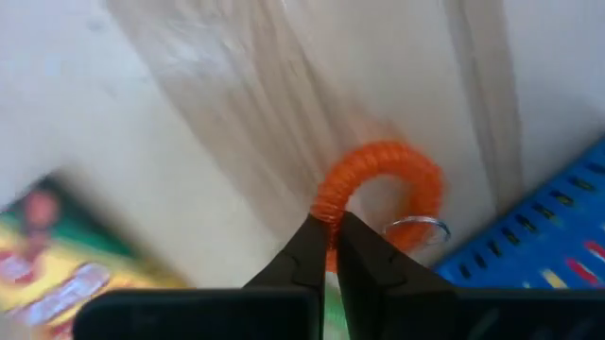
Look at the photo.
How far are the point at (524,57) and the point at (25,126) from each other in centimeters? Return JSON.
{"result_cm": 16.9}
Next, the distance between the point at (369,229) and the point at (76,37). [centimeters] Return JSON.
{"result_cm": 10.6}
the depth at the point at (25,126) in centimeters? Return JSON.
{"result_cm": 10.4}
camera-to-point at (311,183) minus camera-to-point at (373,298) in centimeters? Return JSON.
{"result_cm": 5.3}
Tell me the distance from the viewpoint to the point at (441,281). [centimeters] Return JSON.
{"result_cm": 6.1}
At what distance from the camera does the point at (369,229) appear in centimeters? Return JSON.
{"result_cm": 9.0}
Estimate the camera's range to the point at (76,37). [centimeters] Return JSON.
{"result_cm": 9.3}
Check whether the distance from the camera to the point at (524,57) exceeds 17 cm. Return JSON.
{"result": false}
